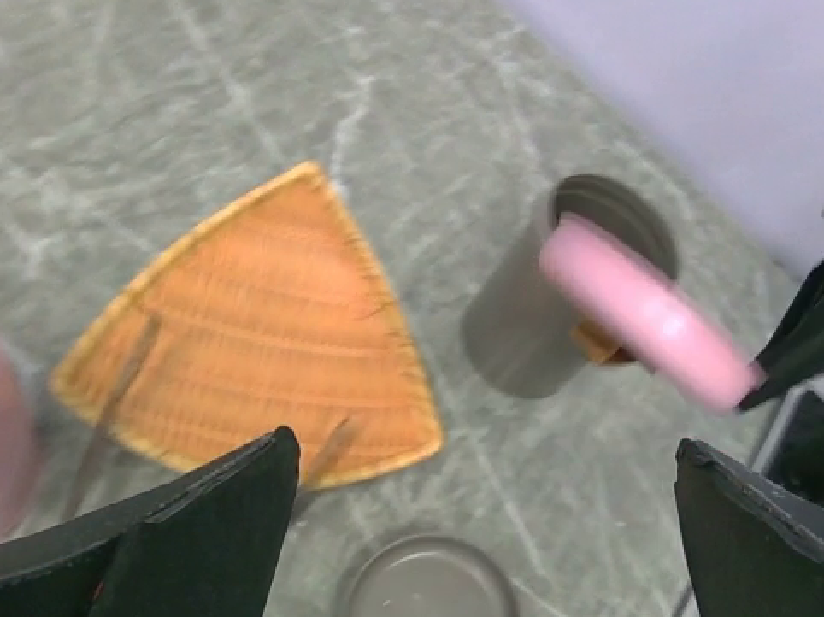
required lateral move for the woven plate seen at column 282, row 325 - left
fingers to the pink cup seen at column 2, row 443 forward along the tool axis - 0.086 m
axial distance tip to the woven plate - 0.245 m
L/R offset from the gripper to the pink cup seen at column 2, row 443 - 0.232 m left
